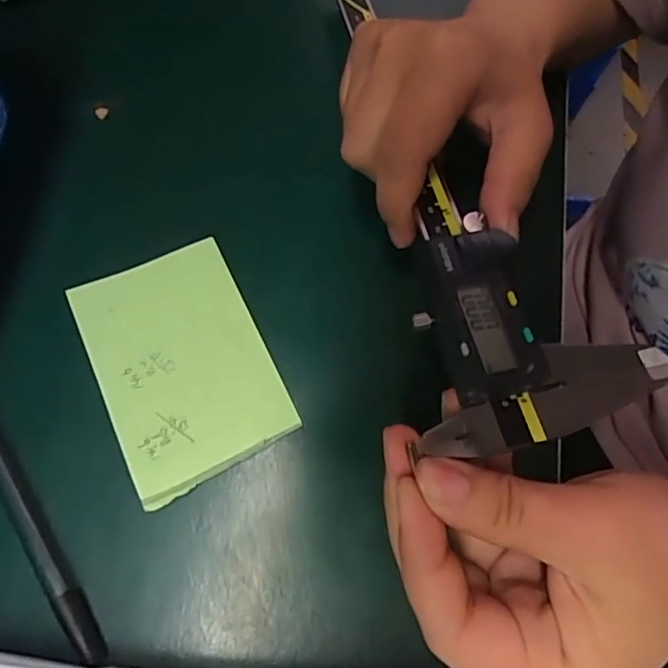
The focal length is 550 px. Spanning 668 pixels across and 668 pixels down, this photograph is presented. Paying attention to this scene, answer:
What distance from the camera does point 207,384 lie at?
0.767ft

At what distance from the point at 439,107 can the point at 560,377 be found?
4.07 inches

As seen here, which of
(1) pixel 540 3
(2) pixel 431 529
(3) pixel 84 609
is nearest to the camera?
(2) pixel 431 529

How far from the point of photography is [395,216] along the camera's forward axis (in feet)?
0.708

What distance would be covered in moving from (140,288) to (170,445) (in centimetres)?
7.1

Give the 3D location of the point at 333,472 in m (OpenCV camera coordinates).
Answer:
(0.000, 0.054, 0.227)

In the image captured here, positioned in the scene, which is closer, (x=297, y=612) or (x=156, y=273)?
(x=297, y=612)

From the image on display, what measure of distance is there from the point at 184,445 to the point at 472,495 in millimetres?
116

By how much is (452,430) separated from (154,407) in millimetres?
122

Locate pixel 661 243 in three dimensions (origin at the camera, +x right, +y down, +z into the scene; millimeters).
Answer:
(141, -39, 228)

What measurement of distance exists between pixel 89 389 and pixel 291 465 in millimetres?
87

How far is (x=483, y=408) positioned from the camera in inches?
6.83

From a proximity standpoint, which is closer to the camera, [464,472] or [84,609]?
[464,472]

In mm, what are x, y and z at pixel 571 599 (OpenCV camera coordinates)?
(67, 73, 159)

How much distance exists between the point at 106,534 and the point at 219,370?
7.1 cm

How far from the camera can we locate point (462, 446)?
172 millimetres

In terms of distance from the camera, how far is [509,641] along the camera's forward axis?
15.6 cm

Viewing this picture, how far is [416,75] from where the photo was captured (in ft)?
0.630

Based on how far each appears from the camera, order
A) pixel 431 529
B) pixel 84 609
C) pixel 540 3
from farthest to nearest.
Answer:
pixel 540 3 → pixel 84 609 → pixel 431 529

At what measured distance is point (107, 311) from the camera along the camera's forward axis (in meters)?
0.242

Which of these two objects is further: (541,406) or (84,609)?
(84,609)

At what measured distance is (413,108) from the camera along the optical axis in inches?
7.64

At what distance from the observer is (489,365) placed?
17.3 cm
